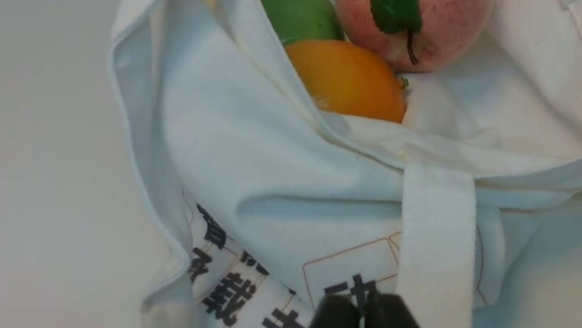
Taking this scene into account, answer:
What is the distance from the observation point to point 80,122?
1.310 feet

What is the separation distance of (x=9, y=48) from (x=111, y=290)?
23.7 cm

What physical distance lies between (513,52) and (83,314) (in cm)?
23.2

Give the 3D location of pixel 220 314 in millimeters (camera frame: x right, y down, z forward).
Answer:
(-27, 60, 269)

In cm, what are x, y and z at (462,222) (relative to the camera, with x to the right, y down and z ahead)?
(5.7, 1.9, 22.0)

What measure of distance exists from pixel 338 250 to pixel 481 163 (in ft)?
0.220

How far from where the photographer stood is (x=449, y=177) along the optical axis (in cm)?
22.7

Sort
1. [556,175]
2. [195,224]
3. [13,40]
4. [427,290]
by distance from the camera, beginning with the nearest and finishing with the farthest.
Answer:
[427,290], [556,175], [195,224], [13,40]

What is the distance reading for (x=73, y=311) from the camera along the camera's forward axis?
0.973ft

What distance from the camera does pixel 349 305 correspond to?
4.28 inches

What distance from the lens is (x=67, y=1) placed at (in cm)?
51.5

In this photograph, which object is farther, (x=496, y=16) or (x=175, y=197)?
(x=496, y=16)

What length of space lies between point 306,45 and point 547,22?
117mm

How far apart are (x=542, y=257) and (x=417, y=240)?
107 mm

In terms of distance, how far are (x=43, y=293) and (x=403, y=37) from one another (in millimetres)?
196

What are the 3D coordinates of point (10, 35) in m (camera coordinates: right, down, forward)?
(-0.189, -0.087, 0.480)

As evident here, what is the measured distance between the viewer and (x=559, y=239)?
30.2cm

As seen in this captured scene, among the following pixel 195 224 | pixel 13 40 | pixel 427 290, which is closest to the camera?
pixel 427 290

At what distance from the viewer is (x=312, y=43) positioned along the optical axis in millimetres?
303

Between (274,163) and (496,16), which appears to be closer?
(274,163)

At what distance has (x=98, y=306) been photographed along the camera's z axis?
297mm

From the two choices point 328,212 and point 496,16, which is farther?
point 496,16

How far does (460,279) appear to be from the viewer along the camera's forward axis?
0.212m
